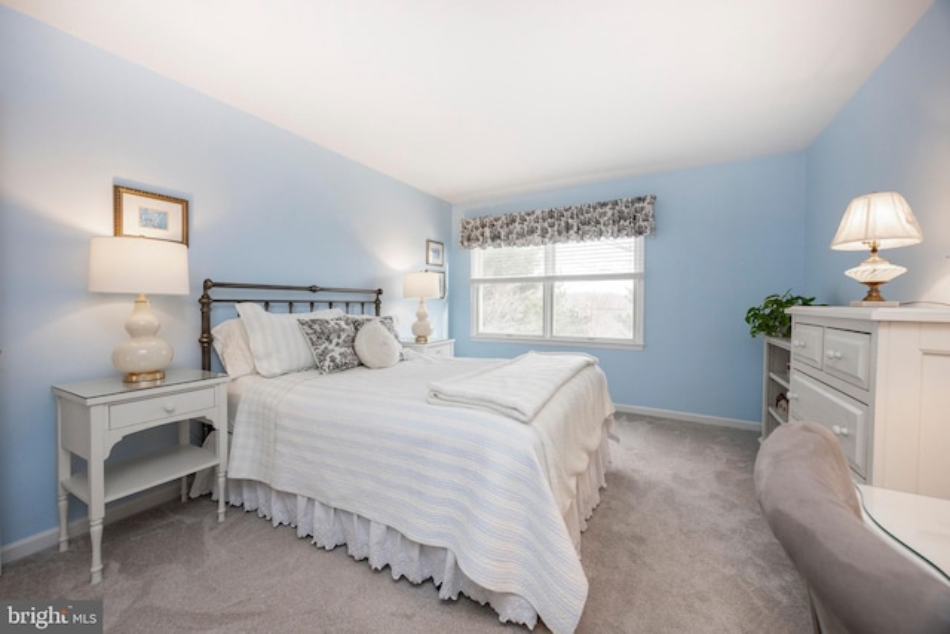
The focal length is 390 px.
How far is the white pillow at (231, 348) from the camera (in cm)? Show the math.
Edges: (225, 320), (239, 378)
Physical size ≈ 36.9 cm
Size in the image = √((239 - 225)² + (378 - 320)²) = 60 px
Depth = focal length · physical size / size in the image = 390 · 36.9 / 60 = 239.8 cm
